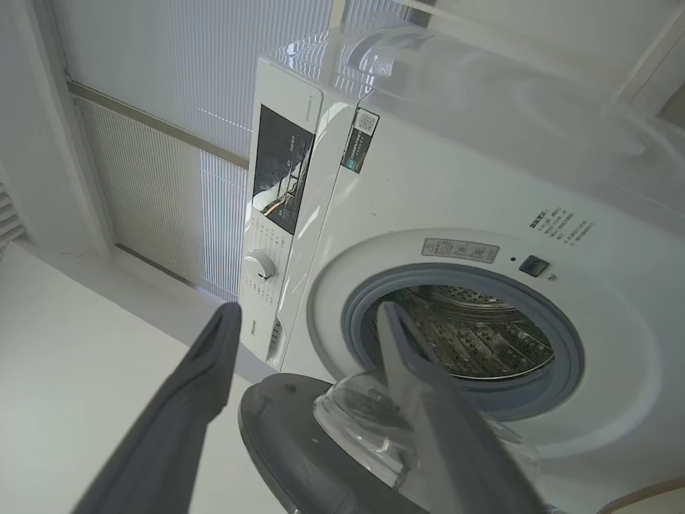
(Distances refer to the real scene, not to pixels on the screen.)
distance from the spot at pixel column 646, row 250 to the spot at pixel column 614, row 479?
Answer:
43.8 cm
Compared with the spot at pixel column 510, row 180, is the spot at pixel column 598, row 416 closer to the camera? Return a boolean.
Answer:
false
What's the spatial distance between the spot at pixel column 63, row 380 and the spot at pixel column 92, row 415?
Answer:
18.5 cm
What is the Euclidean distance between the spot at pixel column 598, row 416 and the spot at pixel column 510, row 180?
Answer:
39.2 cm
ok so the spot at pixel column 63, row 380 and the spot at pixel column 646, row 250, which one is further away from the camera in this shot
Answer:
the spot at pixel column 63, row 380
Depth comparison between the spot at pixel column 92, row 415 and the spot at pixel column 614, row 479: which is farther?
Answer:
the spot at pixel column 92, row 415
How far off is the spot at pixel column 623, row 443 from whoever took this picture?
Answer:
51.1 cm
